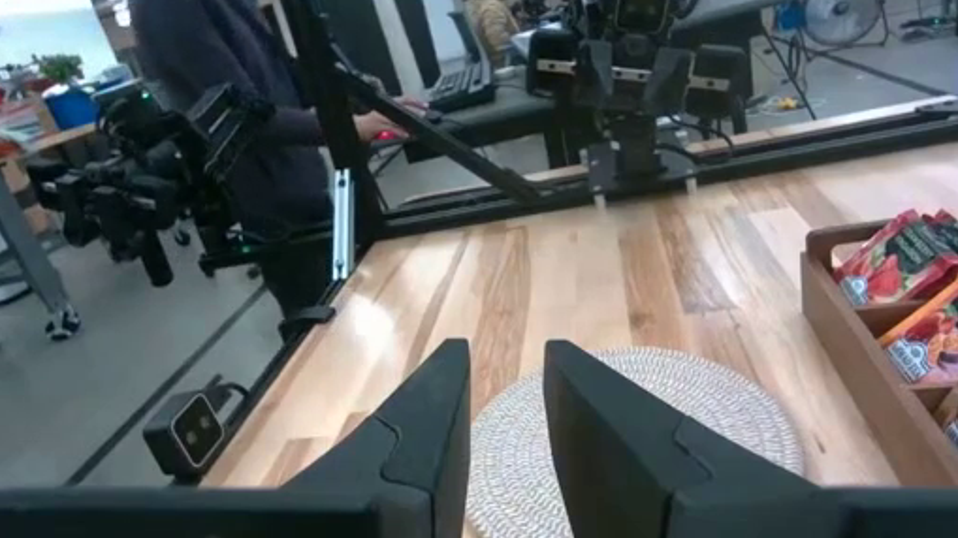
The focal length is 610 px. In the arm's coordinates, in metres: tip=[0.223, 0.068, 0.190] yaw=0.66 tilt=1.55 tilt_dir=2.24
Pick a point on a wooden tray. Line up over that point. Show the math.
Wooden tray: pixel (894, 403)
Spot straight below the gripper: below the image
Gap right in the image ≈ 0.180 m
Gap up in the image ≈ 0.157 m
Image right, in the arm's axes = (cos(yaw), sin(yaw)) = (cos(0.66), sin(0.66)) = (0.790, 0.613)
Image up, in the arm's axes = (-sin(yaw), cos(yaw)) = (-0.613, 0.790)
Move = gap right · image right + gap up · image up = 0.180 · (0.790, 0.613) + 0.157 · (-0.613, 0.790) = (0.046, 0.234) m
New position = tip + move = (0.223, 0.068) + (0.046, 0.234) = (0.269, 0.302) m
Distance to move = √(0.046² + 0.234²) = 0.238 m
Lined up before the move (within 0.02 m)? 0.238 ≥ 0.02, so no
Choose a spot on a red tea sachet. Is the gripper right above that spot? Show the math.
Red tea sachet: pixel (900, 269)
Spot straight below the gripper: below the image
Gap right in the image ≈ 0.241 m
Gap up in the image ≈ 0.247 m
Image right, in the arm's axes = (cos(yaw), sin(yaw)) = (cos(0.66), sin(0.66)) = (0.790, 0.613)
Image up, in the arm's axes = (-sin(yaw), cos(yaw)) = (-0.613, 0.790)
Move = gap right · image right + gap up · image up = 0.241 · (0.790, 0.613) + 0.247 · (-0.613, 0.790) = (0.039, 0.343) m
New position = tip + move = (0.223, 0.068) + (0.039, 0.343) = (0.262, 0.411) m
Distance to move = √(0.039² + 0.343²) = 0.345 m
Lined up (within 0.02 m)? 0.345 ≥ 0.02, so no
